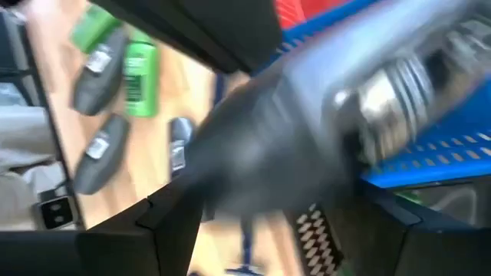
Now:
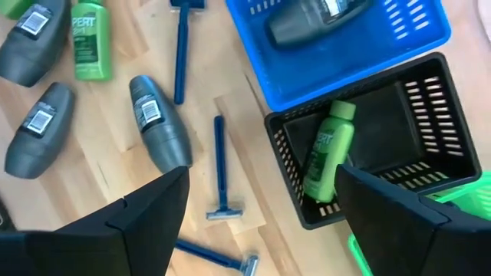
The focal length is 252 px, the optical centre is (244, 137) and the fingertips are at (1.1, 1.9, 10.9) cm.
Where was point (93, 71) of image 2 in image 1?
[140, 109]
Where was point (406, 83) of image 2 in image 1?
out of view
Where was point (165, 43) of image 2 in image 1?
[204, 84]
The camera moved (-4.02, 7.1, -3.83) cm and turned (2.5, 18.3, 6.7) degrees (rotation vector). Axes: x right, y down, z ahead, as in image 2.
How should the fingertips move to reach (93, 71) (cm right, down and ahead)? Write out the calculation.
Match in image 1: (140, 109)
Lens distortion: small
With the camera's turn undone = (140, 109) rotated by (-2.5, -18.3, -6.7) degrees = (25, 136)
Shift in x = 25 − 93 = -68 px
Pixels from centre = 25 − 244 = -219 px
Depth = (focal length × move right − pixels from centre × move ahead) ÷ shift = (252 × (-4.02) − (-219) × (-3.83)) ÷ (-68) = (-1013.04 − 838.77) ÷ (-68) = -1851.81 ÷ (-68) = 27.2 cm
Right of the camera ≈ -16.5 cm
Down from the camera ≈ -7.2 cm
Offset = (right, down, depth) − fingertips = (-16.5, -7.2, 27.2) − (1.1, 1.9, 10.9) = (-17.6, -9.1, 16.3) cm
Is that point where the fingertips would close? no
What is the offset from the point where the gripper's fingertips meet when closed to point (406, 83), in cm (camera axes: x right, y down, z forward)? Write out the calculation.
Match in image 1: out of view, so can't triangulate
Depth ≈ 24.5 cm
Right of the camera ≈ 16.0 cm
Down from the camera ≈ -5.3 cm
Offset = (right, down, depth) − fingertips = (16.0, -5.3, 24.5) − (1.1, 1.9, 10.9) = (14.9, -7.2, 13.6) cm
Is that point where the fingertips would close? no
